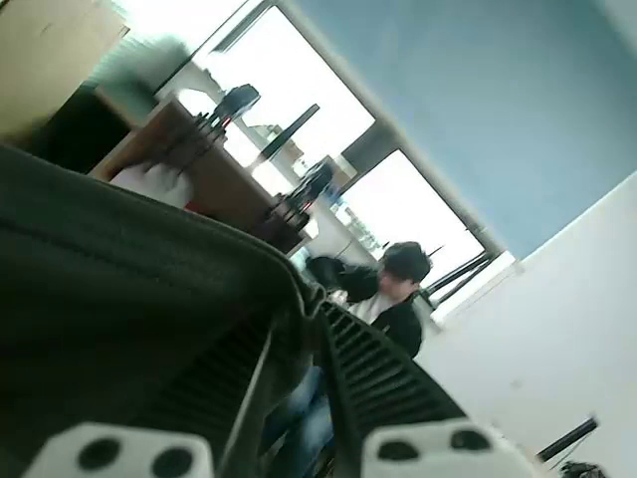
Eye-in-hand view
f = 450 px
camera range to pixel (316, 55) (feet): 9
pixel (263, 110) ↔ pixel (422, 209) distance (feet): 4
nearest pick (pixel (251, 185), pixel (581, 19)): pixel (251, 185)
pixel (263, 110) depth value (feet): 9
